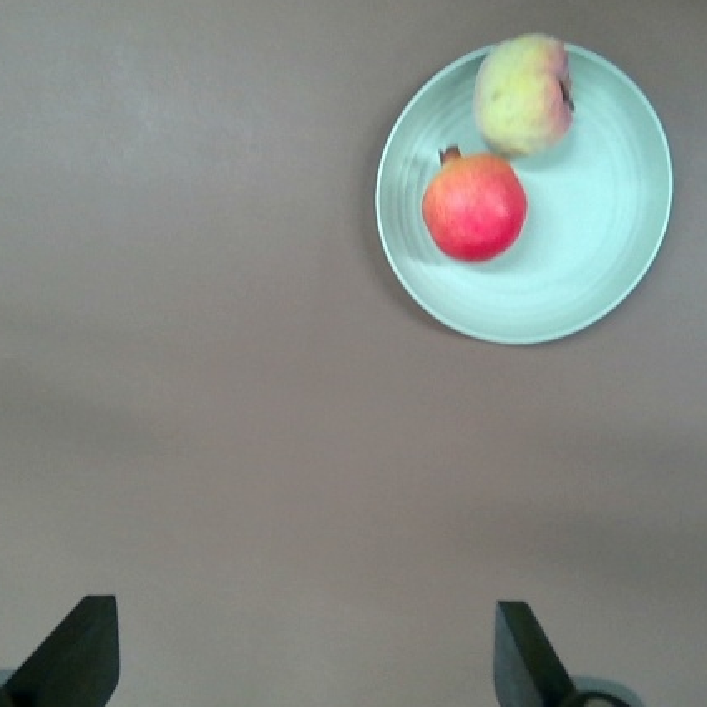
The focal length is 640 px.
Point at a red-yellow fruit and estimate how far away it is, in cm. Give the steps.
Location: (473, 208)
Endpoints: (455, 256), (495, 156)
Span in the image = sqrt((495 - 455)^2 + (256 - 156)^2) = 108 px
Real span: about 7.9 cm
Distance = focal length * real span / span in the image = 640 * 7.9 / 108 = 46.8 cm
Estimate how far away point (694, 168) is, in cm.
49.7
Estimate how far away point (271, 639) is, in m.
0.615
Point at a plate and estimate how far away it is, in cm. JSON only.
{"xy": [603, 186], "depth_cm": 50.0}
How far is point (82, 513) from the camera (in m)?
0.611
